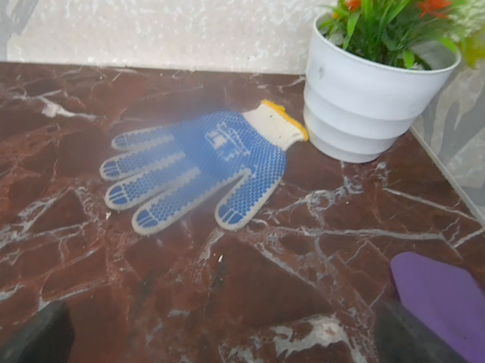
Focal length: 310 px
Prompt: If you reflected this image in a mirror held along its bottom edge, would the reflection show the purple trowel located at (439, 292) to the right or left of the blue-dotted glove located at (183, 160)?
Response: right

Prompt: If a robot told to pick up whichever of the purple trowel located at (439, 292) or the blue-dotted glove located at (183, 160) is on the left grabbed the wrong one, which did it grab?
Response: the purple trowel

